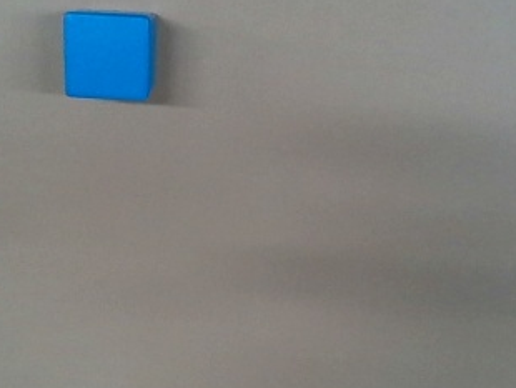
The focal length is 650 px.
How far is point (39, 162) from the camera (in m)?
0.452
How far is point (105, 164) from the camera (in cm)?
45.3
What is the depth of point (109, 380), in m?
0.516
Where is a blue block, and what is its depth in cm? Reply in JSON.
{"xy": [110, 45], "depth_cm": 37.6}
